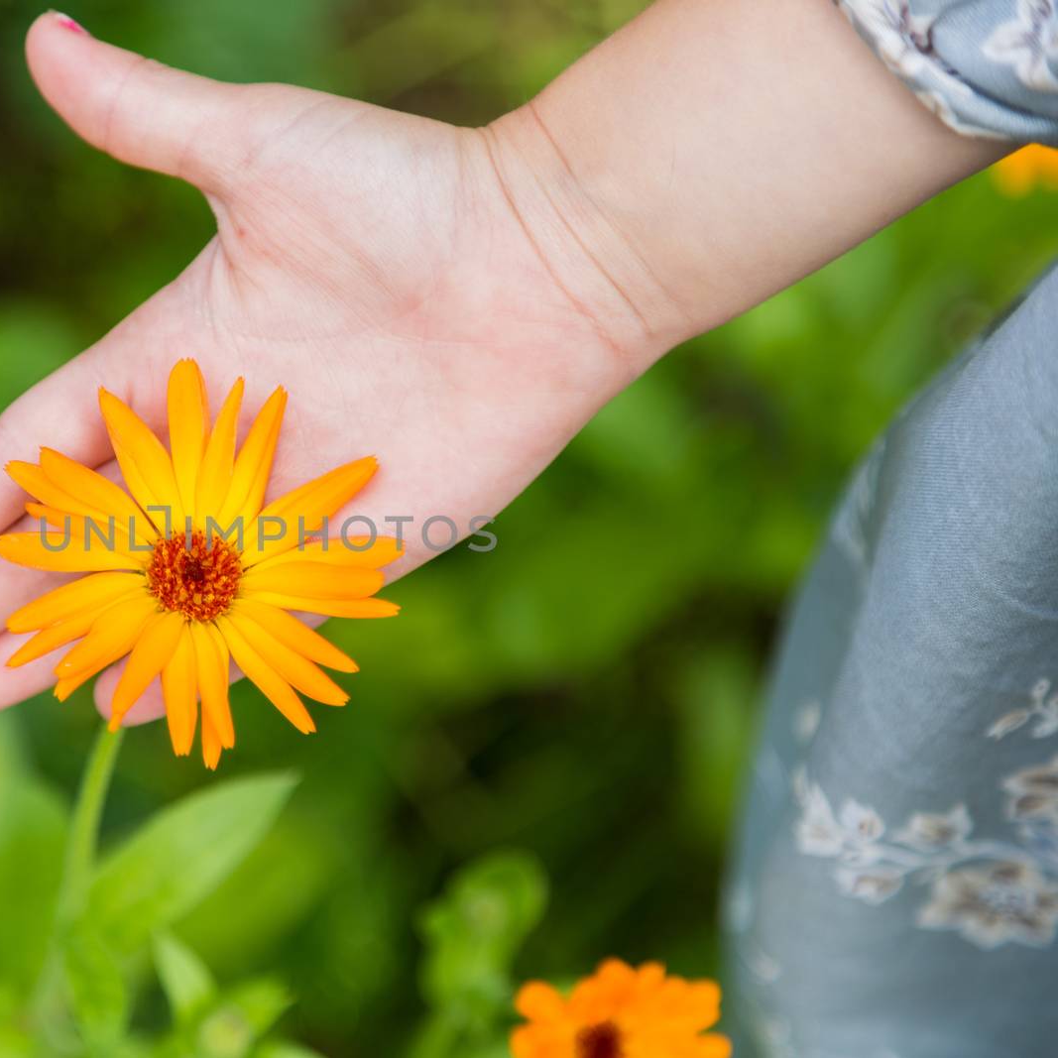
the depth at the green flower stem at (73,883) (millimetres)? Format: JSON
Answer: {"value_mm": 294}
I'm checking: the orange-brown flower disc at (195,574) further than 600 mm from the camera? Format: JSON
Answer: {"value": false}
Find the real distance, not the image one, between the green flower stem at (73,883) and the orange calendula flower at (195,563). I need it in millimetres. Format: JSON
Answer: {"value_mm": 52}
Between the spot at (994,109) and the spot at (418,155), which is nearer the lens? Format: JSON
Answer: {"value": "spot at (994,109)"}
what is distance of the spot at (791,415) to the camera
I need it in millimetres. Format: JSON
Answer: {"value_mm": 431}
